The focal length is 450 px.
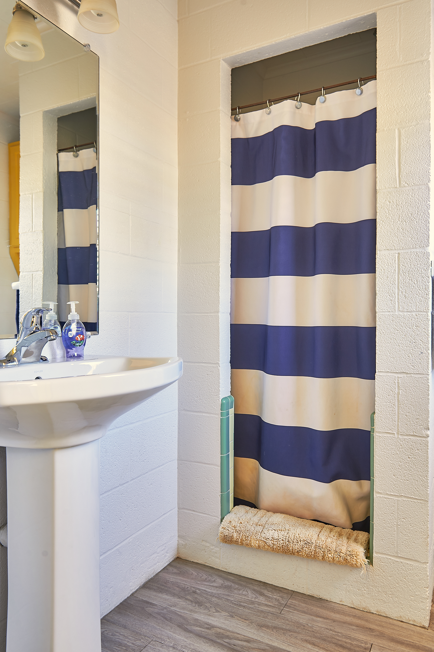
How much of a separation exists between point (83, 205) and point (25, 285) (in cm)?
34

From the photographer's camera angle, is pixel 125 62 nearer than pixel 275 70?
Yes

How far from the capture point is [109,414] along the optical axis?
3.25ft

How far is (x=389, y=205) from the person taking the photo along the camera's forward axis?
1506 millimetres

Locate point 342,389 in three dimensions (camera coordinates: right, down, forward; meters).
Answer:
(0.48, 0.25, 1.75)

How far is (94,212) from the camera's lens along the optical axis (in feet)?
4.82

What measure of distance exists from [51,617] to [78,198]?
112cm

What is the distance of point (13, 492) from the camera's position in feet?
3.40

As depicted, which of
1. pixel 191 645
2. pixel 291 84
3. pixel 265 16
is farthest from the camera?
pixel 291 84

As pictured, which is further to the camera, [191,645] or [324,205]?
[324,205]

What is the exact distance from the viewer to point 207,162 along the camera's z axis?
182 cm

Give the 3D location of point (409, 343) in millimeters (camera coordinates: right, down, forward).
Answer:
(625, 58, 1474)

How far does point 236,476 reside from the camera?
196cm

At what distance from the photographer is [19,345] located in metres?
1.10

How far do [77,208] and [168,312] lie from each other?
0.57 m

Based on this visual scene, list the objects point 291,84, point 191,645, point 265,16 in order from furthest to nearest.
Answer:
point 291,84 > point 265,16 > point 191,645

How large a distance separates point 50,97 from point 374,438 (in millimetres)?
1475

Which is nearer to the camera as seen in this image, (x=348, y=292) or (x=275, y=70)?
(x=348, y=292)

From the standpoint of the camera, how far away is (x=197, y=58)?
185 centimetres

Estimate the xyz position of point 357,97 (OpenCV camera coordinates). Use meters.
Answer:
(0.52, -0.85, 1.69)

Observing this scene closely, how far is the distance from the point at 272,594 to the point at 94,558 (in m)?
0.83

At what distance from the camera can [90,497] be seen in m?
1.08

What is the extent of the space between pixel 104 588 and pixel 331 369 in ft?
3.61
